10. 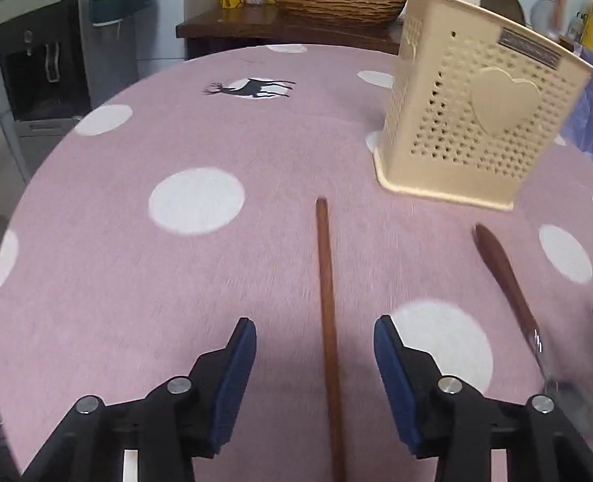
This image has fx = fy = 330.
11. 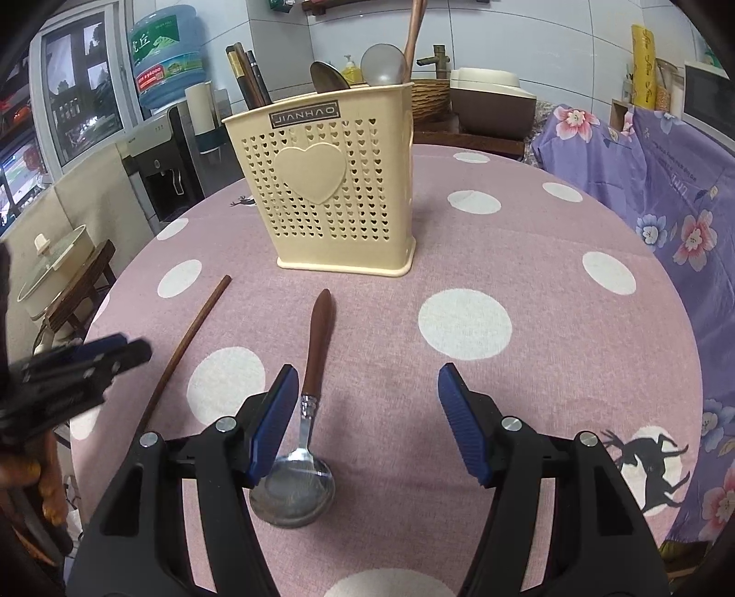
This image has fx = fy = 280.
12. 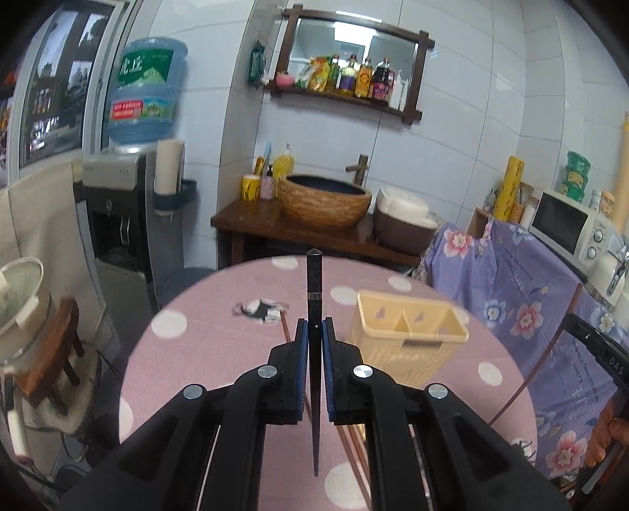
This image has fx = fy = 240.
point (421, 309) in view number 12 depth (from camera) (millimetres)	305
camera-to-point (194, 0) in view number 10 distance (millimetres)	693
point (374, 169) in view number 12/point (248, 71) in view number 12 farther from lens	point (374, 169) in view number 12
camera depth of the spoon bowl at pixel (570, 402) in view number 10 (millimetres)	130
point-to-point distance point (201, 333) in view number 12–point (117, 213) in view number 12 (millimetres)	588
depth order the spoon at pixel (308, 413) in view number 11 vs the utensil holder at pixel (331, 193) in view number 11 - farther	utensil holder
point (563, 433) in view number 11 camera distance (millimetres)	126
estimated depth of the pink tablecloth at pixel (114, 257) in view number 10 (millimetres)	183
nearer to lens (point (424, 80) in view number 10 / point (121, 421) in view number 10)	point (121, 421) in view number 10
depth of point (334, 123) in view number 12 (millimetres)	1036
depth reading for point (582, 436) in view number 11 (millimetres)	60
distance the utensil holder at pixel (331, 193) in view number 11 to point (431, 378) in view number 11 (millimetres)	147
